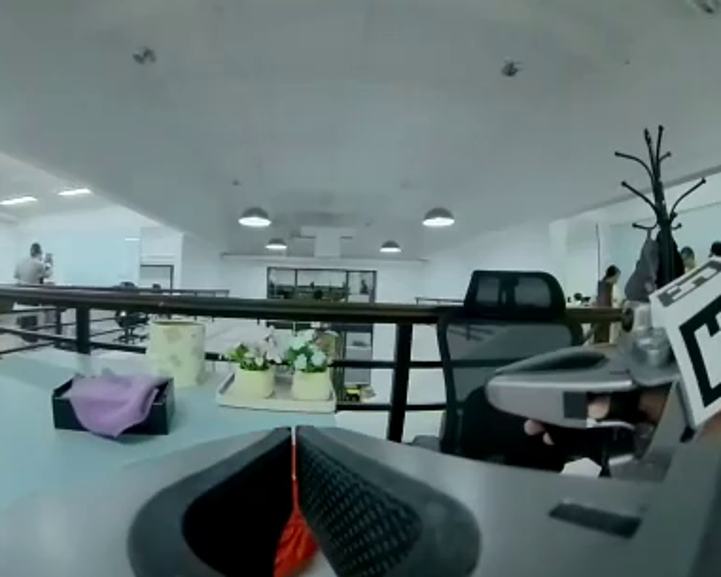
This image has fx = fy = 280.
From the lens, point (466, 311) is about 1024 millimetres away.
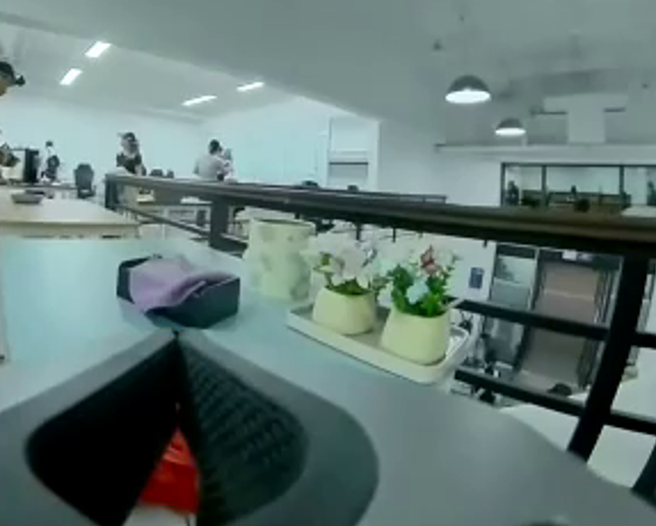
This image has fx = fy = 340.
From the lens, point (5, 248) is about 762 millimetres away.
